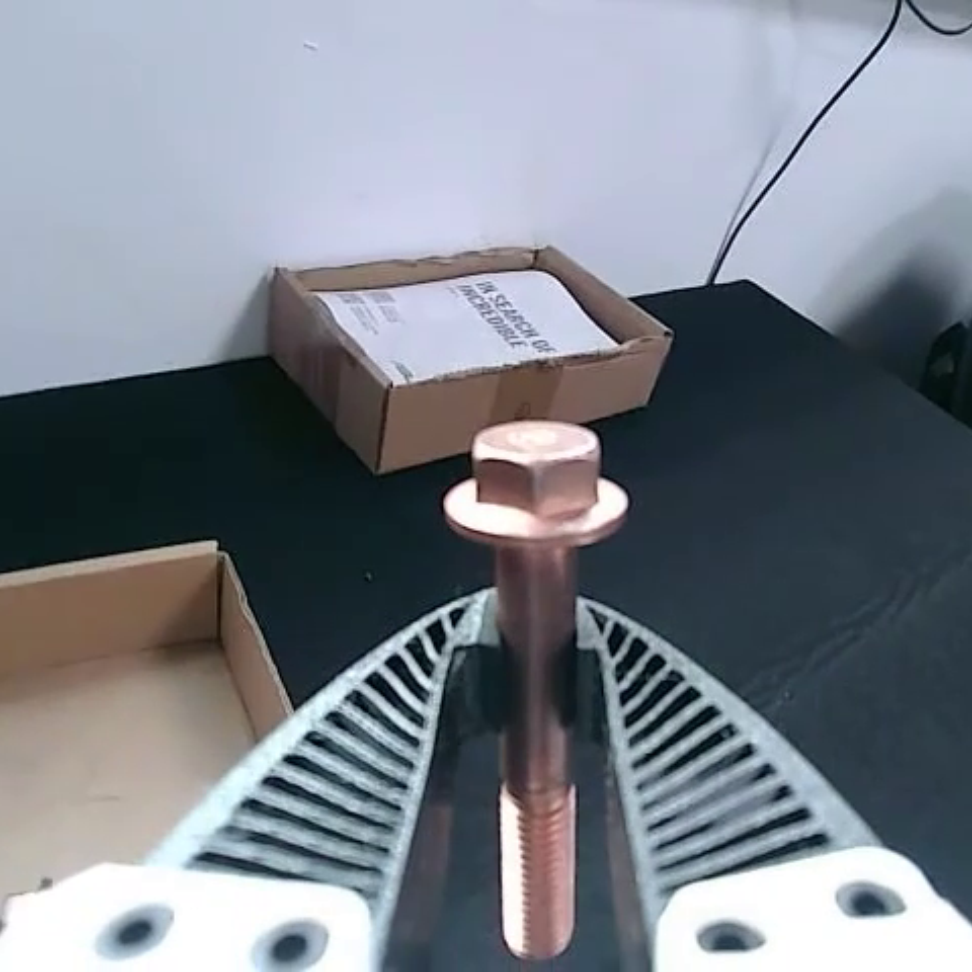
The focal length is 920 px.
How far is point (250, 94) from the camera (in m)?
0.395
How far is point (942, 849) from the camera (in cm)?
36.7
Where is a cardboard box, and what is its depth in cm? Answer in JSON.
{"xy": [399, 426], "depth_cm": 42.2}
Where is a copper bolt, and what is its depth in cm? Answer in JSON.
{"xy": [535, 501], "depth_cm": 10.9}
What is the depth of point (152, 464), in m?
0.392
